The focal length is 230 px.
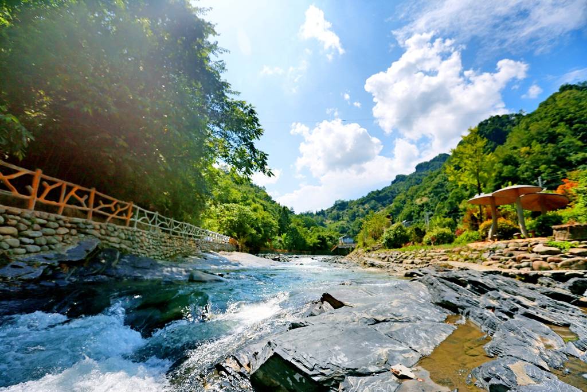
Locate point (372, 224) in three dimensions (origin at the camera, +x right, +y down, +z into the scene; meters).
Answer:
(12.28, 4.46, 35.06)

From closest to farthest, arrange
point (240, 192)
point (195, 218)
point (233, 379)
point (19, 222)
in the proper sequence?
point (233, 379)
point (19, 222)
point (195, 218)
point (240, 192)

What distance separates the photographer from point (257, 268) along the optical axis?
559 inches

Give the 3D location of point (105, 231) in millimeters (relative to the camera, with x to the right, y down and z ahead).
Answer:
(-7017, 1328, 8414)

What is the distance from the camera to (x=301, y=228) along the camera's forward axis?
7706 cm

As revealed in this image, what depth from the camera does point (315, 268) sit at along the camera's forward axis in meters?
17.4

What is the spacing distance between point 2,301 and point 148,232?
6.69 m

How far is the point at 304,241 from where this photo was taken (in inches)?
2650

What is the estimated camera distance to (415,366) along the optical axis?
2564 millimetres

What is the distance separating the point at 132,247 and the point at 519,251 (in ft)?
54.0

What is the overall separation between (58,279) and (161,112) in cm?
571

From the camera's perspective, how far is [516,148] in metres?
46.7

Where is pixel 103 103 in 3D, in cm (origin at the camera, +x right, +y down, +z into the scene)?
(-552, -270, 654)

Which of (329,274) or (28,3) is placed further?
(329,274)

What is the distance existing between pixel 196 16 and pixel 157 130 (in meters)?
7.65

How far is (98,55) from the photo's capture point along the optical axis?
23.2 feet

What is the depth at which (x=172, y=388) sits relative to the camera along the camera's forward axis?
2488 millimetres

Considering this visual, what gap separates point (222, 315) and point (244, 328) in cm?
89

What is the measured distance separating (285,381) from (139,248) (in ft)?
34.5

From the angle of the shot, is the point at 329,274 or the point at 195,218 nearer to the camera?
the point at 329,274

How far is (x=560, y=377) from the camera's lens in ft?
7.63

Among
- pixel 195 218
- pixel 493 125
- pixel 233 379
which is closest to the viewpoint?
pixel 233 379

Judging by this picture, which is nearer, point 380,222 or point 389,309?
point 389,309
